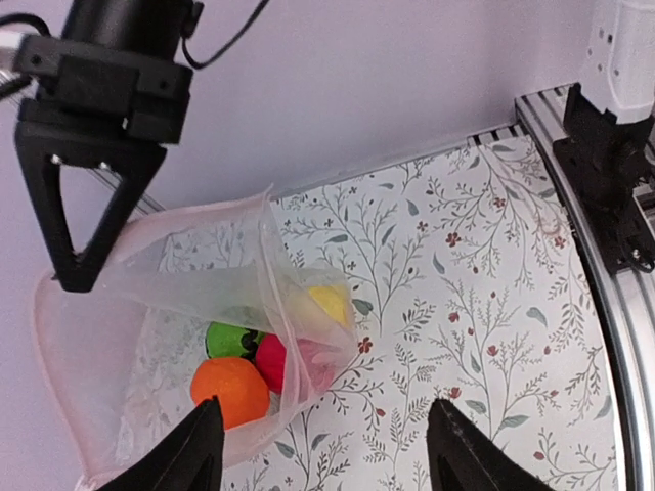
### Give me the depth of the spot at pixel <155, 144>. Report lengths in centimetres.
12.2 cm

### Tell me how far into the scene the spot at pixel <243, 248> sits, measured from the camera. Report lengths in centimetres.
56.6 cm

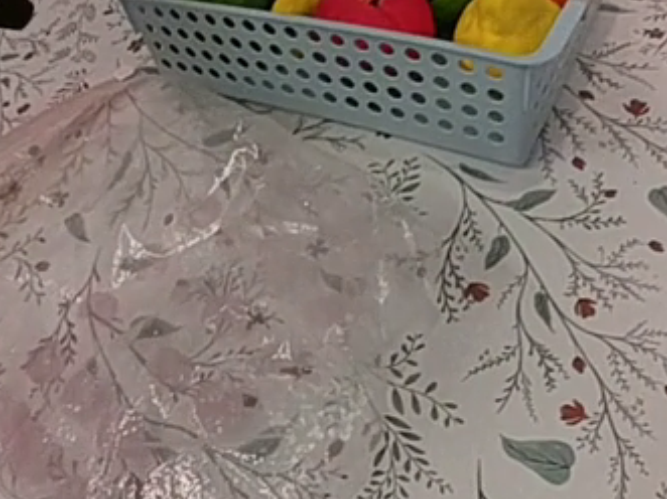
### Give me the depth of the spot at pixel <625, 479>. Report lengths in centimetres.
25.7 cm

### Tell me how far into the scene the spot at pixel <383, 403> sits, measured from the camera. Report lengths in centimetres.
30.2 cm

